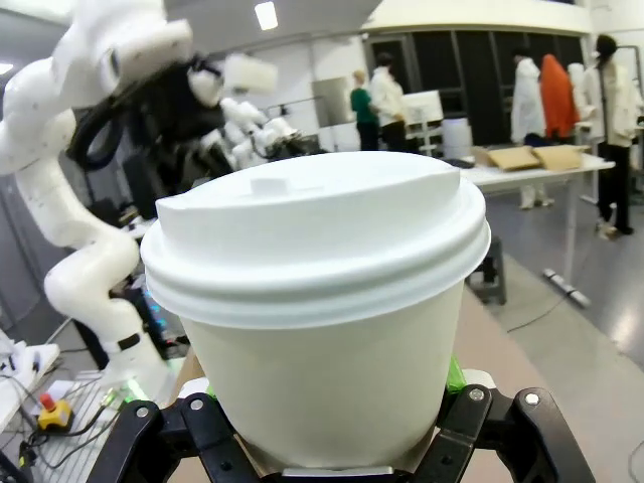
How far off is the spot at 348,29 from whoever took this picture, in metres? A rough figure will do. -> Approximately 5.33m.
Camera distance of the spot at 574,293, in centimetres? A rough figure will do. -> Close to 201cm.
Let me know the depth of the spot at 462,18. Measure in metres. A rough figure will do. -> Depth: 5.05m.
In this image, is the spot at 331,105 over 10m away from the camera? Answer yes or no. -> No.
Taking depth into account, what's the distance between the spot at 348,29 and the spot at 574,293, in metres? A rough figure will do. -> My estimate is 5.29m.
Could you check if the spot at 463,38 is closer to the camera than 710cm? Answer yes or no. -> Yes.
